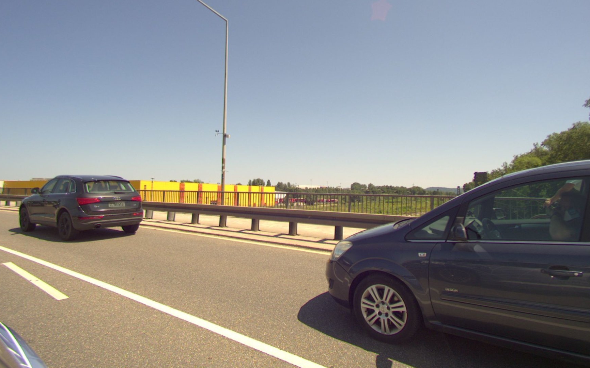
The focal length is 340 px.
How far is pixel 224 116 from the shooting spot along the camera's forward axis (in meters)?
14.6

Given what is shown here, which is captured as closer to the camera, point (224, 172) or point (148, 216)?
point (148, 216)

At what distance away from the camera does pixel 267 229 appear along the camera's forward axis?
32.7ft

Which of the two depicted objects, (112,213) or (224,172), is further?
(224,172)

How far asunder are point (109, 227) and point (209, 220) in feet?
15.8

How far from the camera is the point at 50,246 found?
7.81m

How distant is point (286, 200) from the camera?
12.1 m

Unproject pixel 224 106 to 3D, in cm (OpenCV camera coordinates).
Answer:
(-307, -327, 1460)

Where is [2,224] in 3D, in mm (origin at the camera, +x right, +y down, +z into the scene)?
(-10362, 1411, 11801)

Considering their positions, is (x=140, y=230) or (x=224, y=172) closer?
(x=140, y=230)

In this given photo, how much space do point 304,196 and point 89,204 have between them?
644cm

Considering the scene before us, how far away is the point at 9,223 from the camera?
12243mm

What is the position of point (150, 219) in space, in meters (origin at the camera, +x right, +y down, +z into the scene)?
(-3.74, 0.90, 8.73)

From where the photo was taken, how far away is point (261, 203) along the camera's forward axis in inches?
503

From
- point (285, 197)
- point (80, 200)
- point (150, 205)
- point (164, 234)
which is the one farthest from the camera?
point (285, 197)

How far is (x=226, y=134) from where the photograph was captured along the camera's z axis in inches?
583

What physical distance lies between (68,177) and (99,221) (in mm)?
2131

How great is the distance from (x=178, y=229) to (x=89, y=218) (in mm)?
2771

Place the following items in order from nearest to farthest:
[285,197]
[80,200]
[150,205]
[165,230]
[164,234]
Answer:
[80,200] < [150,205] < [164,234] < [165,230] < [285,197]

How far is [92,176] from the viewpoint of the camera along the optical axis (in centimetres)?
853

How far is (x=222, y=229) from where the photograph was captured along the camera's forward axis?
979 cm

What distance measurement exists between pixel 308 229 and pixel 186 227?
3711 mm

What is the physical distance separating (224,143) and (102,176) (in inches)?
250
